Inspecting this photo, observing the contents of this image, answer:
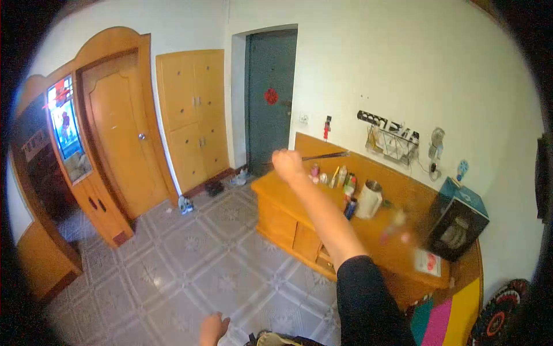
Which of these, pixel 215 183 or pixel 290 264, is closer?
pixel 290 264

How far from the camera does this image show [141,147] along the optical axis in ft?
5.229

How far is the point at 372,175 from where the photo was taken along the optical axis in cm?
118.5

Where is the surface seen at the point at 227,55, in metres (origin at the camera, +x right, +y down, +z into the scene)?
(-0.600, -1.418, 1.627)

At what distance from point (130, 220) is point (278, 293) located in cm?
190.8

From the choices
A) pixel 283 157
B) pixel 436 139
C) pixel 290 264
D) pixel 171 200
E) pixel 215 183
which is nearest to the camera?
pixel 283 157

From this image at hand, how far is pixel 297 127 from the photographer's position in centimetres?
153.3

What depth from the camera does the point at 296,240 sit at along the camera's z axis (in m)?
1.511

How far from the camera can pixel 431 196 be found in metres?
0.924

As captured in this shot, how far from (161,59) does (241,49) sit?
92.7cm

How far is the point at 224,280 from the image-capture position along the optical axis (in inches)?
52.46

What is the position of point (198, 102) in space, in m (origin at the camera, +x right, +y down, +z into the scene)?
(-0.882, -0.824, 1.656)

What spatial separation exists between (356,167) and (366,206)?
33.0 cm

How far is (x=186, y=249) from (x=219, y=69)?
1988 millimetres

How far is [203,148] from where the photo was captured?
77.75 inches

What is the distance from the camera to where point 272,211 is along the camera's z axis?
156.6cm

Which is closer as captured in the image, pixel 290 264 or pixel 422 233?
pixel 422 233

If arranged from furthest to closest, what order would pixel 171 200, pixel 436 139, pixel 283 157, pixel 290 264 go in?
pixel 171 200 → pixel 290 264 → pixel 436 139 → pixel 283 157

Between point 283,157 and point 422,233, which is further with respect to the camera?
point 422,233

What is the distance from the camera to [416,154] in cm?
96.3

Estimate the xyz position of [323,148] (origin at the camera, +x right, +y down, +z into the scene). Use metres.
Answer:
(0.352, -0.240, 1.379)

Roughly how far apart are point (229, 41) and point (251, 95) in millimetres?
753

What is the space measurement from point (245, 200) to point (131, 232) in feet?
5.088
